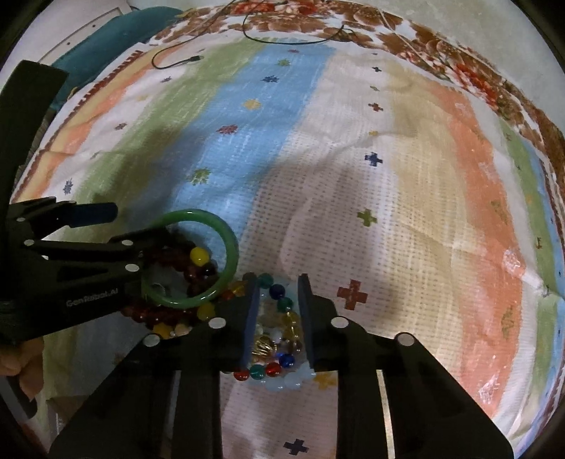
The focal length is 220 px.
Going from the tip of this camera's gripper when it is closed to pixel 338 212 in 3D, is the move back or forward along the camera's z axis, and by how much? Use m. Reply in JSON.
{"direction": "forward", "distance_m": 0.023}

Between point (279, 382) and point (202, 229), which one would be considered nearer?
point (279, 382)

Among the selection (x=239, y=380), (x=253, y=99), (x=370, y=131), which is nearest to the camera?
(x=239, y=380)

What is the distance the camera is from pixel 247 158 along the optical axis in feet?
0.579

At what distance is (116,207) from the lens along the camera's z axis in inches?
5.98

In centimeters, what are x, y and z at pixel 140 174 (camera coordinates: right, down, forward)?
(-13.9, -5.4, 17.4)

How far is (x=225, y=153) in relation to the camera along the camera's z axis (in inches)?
7.08

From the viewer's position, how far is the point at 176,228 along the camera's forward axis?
0.155 metres

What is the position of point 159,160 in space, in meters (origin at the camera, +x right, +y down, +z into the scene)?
(-0.120, -0.069, 0.181)

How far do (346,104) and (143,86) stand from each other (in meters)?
0.332

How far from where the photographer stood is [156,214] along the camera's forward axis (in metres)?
0.159

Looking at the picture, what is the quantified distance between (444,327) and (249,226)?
0.165 metres

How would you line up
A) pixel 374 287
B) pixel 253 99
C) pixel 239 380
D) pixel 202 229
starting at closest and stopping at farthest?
pixel 239 380 → pixel 374 287 → pixel 202 229 → pixel 253 99

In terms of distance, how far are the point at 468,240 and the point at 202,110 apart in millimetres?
304

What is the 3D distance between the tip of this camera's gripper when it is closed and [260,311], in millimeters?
20

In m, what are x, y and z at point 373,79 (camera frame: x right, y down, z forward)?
(0.134, -0.222, 0.243)

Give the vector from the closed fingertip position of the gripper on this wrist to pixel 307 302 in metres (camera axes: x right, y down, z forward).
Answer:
(0.010, -0.005, -0.037)

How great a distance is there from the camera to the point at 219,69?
0.831 ft

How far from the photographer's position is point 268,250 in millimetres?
143

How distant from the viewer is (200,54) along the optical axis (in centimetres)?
28.8

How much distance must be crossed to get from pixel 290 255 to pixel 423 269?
3.90 inches

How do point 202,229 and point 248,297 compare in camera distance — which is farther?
point 202,229

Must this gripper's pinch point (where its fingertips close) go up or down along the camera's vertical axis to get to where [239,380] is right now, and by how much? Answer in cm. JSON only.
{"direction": "down", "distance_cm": 5.6}

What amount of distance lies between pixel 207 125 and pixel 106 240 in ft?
0.498

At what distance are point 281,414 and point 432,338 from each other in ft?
0.376

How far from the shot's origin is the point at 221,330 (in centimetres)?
7.1
